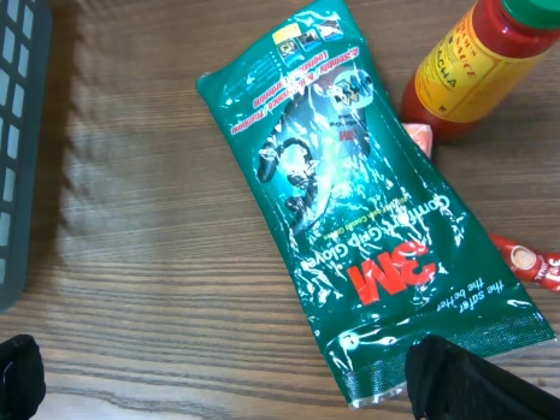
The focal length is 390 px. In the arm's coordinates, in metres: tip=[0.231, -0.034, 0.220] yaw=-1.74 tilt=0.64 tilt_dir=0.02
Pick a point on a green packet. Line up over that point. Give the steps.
Green packet: at (402, 276)
Going straight down, the gripper lands at: (269, 307)
Gap right in the image ~ 0.095 m
Gap up in the image ~ 0.025 m
Image right, in the arm's axes = (cos(yaw), sin(yaw)) = (cos(-1.74), sin(-1.74)) = (-0.168, -0.986)
Image up, in the arm's axes = (-sin(yaw), cos(yaw)) = (0.986, -0.168)
Move = gap right * image right + gap up * image up = 0.095 * (-0.168, -0.986) + 0.025 * (0.986, -0.168) = (0.009, -0.098) m
Target = tip + move = (0.231, -0.034) + (0.009, -0.098) = (0.240, -0.132) m
Length of the move = sqrt(0.009**2 + (-0.098)**2) = 0.098 m
Lined up to begin with (within 0.02 m)? 0.098 >= 0.02, so no
